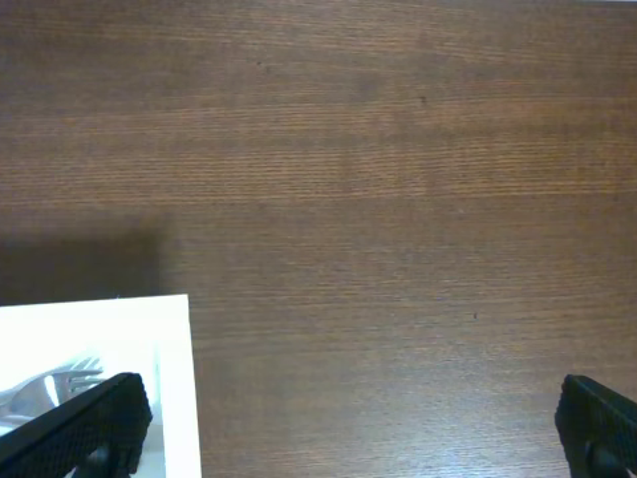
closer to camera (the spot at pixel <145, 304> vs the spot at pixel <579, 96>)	spot at pixel <145, 304>
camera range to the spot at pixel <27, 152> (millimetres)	296
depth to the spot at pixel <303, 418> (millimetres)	290
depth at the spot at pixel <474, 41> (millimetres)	309
